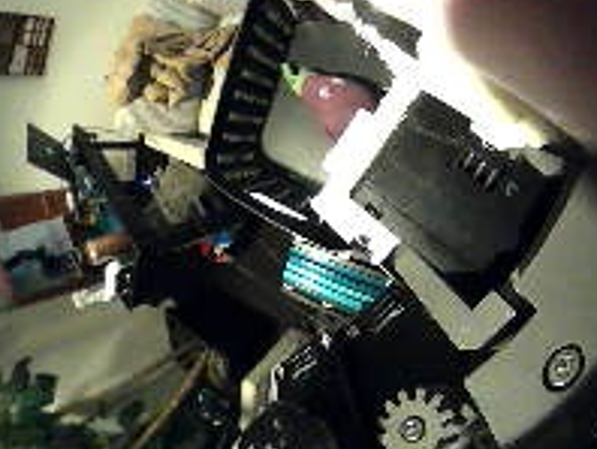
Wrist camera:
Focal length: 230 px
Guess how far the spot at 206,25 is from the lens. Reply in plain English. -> The spot at 206,25 sits about 706 mm away.
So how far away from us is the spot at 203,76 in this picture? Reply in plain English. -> Somewhere near 838 mm.
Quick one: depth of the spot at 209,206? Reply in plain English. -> 1078 mm from the camera.
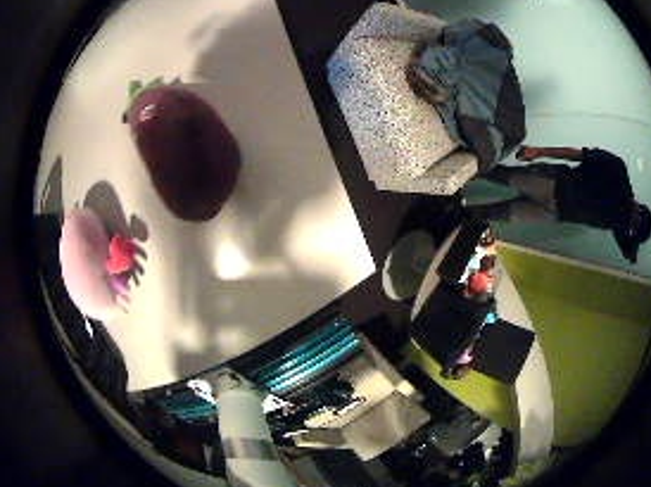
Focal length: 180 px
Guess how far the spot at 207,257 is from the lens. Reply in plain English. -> The spot at 207,257 sits about 193 mm away.
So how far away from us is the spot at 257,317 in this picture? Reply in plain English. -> Somewhere near 234 mm.
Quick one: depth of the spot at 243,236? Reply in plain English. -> 201 mm from the camera.
